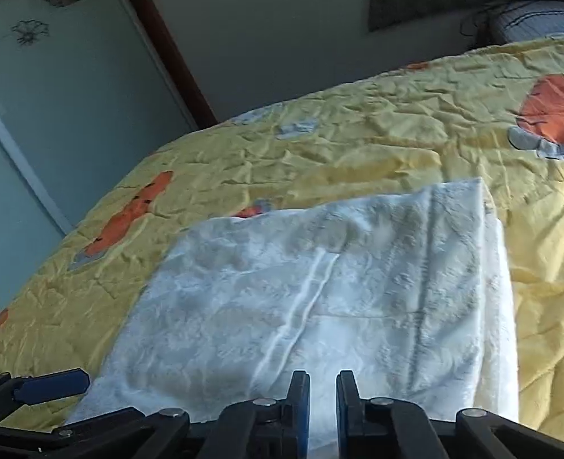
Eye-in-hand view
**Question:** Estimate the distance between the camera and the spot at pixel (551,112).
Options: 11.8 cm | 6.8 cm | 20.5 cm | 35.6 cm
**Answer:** 35.6 cm

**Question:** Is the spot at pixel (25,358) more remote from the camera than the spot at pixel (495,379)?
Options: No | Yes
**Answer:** Yes

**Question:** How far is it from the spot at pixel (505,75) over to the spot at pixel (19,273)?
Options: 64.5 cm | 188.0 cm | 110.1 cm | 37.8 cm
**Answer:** 110.1 cm

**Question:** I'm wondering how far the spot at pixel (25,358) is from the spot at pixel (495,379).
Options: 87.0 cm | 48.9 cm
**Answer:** 48.9 cm

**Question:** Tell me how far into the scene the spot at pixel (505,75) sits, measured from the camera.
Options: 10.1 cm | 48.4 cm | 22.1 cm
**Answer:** 48.4 cm

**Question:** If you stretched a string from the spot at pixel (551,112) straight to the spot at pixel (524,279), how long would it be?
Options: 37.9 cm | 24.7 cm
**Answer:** 24.7 cm

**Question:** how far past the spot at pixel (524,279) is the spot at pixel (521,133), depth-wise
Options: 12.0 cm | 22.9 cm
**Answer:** 12.0 cm

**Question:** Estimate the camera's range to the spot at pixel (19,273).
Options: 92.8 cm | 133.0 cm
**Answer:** 92.8 cm

